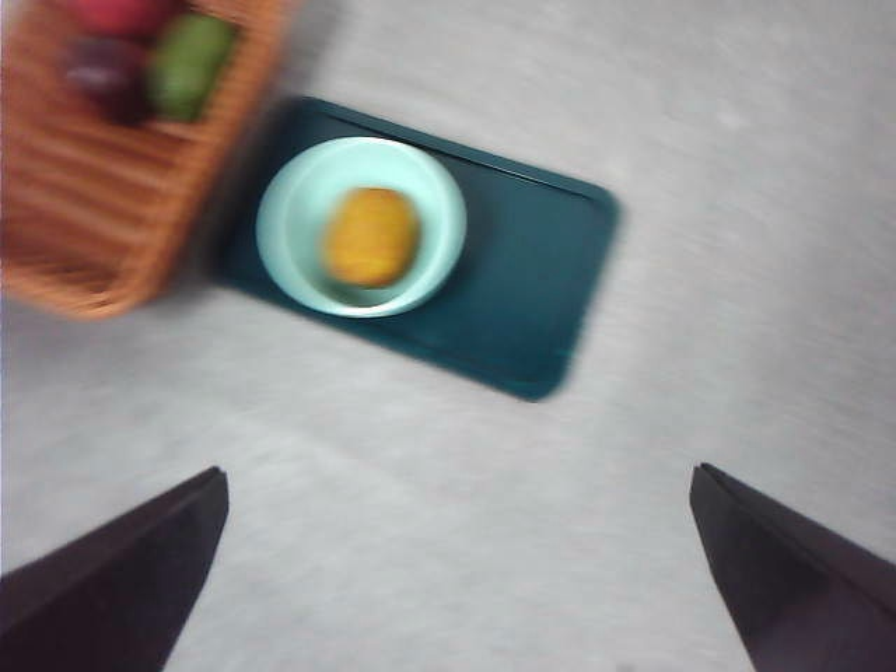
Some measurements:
Across and up/down, how far is the green fruit at 189,62 from where the TCP is pointing? (Unit: cm) Digits only. Positive means left and down. -> 18.3, -8.8
Along the gripper's pointing direction, how far is the fingertip plane from the golden-brown fruit at 373,235? (Unit: cm) Digits only. -> 29.0
How far should the hand move laterally to line up with the golden-brown fruit at 373,235? (Unit: cm) Digits only. Count left as positive. -> 5.5
Looking at this frame, should the TCP go left to align with the flat black rectangular tray at 517,294? -> no
Operator check: the mint-green bowl at 294,224 left or right of TCP? -> left
